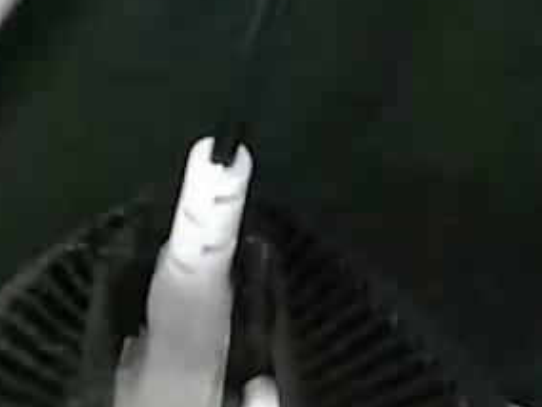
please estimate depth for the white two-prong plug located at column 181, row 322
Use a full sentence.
Along the camera's viewing axis, the white two-prong plug located at column 181, row 322 is 0.124 meters out.
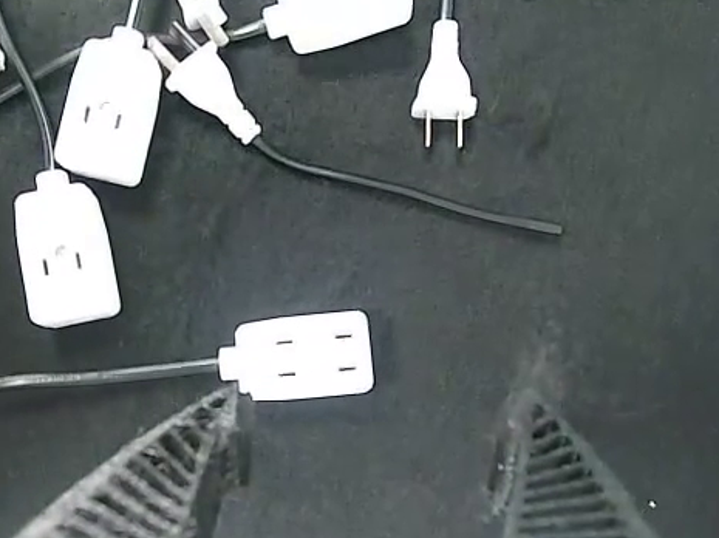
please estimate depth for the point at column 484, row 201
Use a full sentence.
Along the camera's viewing axis, the point at column 484, row 201 is 0.285 meters out.
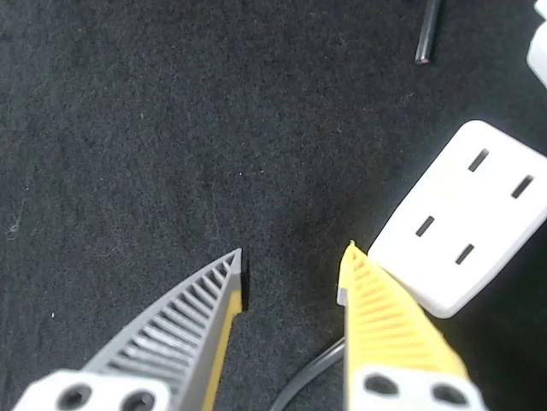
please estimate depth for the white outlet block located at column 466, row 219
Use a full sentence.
Along the camera's viewing axis, the white outlet block located at column 466, row 219 is 0.088 meters out.
